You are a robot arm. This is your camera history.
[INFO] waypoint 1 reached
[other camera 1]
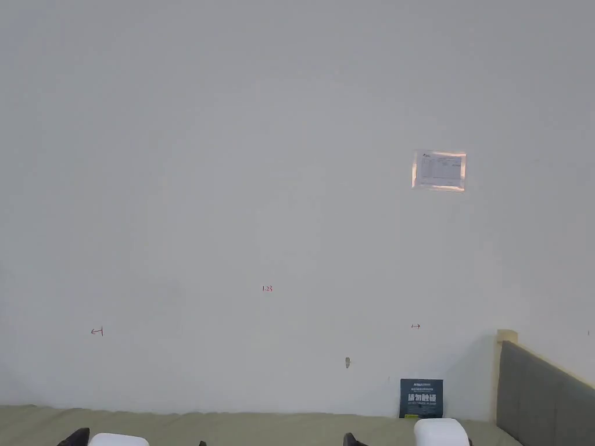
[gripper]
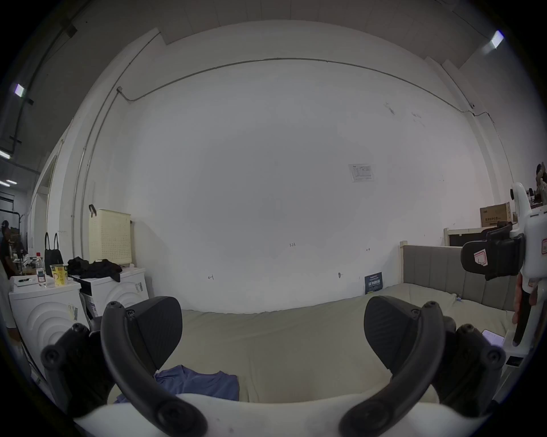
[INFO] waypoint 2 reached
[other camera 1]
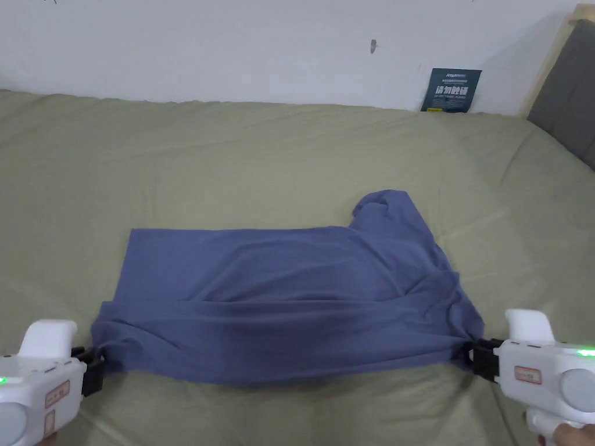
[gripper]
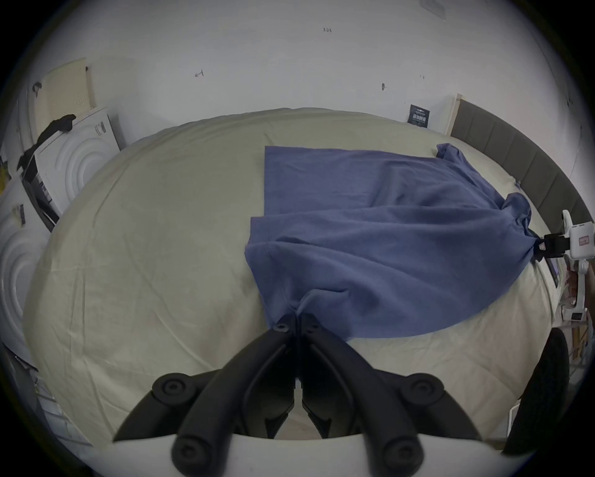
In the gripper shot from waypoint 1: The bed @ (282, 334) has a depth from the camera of 27.9in.
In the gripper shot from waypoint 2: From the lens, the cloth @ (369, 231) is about 6.2in away.
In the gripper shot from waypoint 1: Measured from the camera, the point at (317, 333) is 26.6in away.
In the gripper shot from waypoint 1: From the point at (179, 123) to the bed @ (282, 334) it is 77.3in.
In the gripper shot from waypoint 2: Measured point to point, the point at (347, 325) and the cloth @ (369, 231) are 3.4in apart.
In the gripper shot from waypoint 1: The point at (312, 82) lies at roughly 52.3in from the camera.
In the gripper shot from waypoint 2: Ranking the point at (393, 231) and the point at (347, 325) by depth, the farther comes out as the point at (393, 231).
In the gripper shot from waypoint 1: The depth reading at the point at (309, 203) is 46.5in.
